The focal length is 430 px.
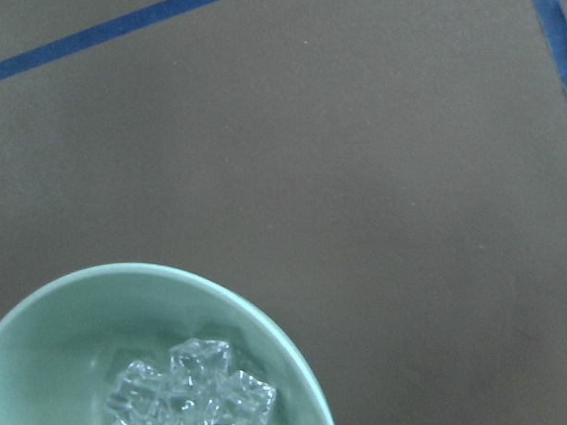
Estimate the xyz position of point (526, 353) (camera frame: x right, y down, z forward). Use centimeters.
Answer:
(9.3, 5.4, 16.3)

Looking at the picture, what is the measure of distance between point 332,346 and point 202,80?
13.4cm

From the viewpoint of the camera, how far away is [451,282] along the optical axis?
0.17 metres

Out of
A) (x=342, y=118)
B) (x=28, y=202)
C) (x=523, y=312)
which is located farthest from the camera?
(x=28, y=202)

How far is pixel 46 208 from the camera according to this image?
8.47 inches

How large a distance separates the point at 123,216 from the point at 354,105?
0.390ft

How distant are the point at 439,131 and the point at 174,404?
0.15 m

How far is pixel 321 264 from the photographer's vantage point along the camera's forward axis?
18.3 cm

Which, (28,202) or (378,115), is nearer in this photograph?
(378,115)

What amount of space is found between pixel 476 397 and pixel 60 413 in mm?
163

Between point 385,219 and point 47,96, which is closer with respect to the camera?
point 385,219

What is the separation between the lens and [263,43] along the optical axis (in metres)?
0.20

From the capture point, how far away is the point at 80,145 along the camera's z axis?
8.45 inches

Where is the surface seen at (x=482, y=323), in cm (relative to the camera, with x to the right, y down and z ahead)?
(7.8, 4.3, 16.8)

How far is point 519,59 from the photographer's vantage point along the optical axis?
0.571 ft

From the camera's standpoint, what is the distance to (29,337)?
155mm

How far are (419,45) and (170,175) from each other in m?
0.12

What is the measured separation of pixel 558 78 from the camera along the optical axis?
170mm

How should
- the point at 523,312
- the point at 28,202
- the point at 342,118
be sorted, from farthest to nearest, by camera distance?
the point at 28,202 > the point at 342,118 > the point at 523,312

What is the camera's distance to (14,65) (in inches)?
8.98

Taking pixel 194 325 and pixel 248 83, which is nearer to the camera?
pixel 194 325

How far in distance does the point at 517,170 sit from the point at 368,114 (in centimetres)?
6.4

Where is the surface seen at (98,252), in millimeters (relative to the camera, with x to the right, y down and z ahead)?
(-88, 19, 207)
